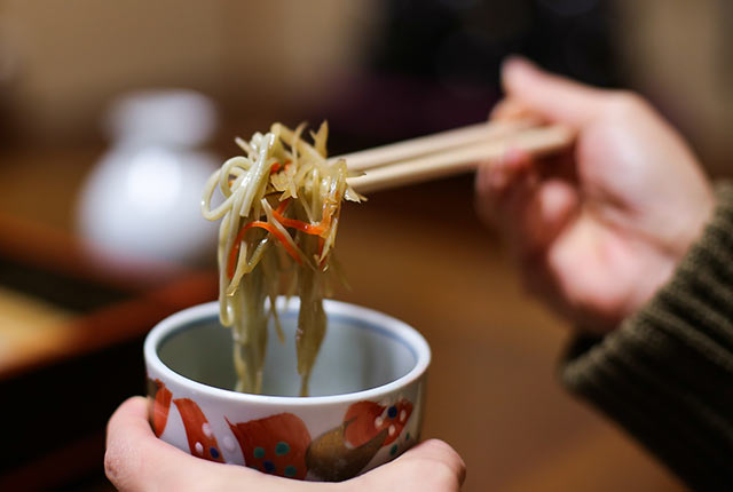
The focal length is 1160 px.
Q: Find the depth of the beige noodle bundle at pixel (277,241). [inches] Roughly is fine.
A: Around 16in
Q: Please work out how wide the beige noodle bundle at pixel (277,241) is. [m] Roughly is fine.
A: Around 0.04m
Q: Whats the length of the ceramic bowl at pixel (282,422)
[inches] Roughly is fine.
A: Around 4in
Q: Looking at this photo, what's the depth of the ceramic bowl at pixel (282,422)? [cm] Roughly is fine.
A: Around 38cm
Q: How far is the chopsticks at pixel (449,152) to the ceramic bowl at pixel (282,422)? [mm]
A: Around 213mm
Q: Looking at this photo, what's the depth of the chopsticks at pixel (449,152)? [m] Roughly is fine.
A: Around 0.55m
